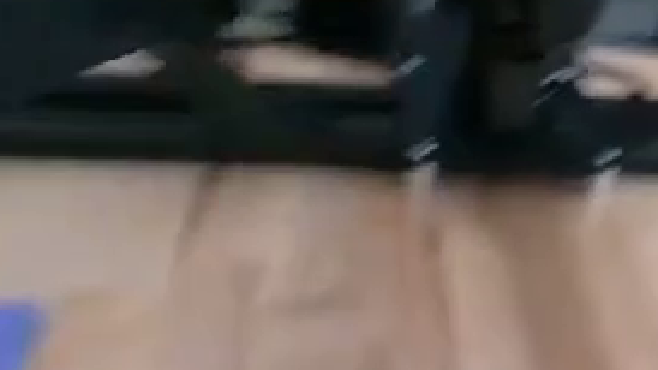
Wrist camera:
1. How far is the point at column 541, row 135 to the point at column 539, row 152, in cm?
1.1 cm
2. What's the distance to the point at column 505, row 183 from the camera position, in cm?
44.9 cm
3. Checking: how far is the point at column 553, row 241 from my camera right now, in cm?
40.2 cm
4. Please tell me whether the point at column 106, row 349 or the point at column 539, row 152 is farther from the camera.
the point at column 539, row 152
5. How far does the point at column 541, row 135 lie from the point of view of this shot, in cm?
44.3 cm
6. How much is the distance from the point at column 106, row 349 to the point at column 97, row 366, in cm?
1.0 cm
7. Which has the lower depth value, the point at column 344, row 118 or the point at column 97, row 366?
the point at column 97, row 366
